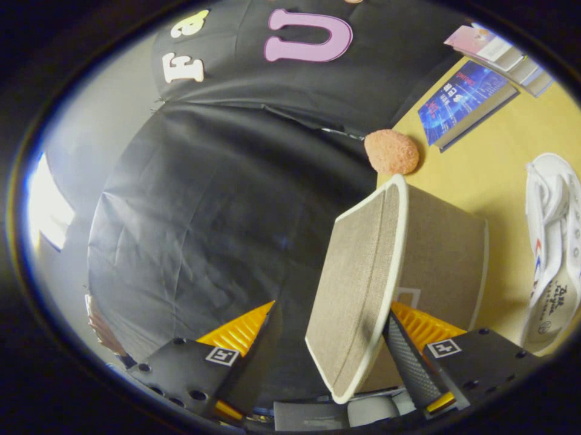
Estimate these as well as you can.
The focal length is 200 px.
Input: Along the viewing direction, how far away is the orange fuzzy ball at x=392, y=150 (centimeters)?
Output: 40.6cm
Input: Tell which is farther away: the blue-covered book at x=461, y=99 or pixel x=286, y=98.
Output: pixel x=286, y=98
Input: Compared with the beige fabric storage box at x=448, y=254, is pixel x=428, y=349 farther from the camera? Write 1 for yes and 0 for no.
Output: 0
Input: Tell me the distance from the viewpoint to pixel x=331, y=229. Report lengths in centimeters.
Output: 73.9cm
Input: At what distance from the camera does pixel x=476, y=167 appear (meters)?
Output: 0.217m
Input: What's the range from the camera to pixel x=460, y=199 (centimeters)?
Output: 25.7cm
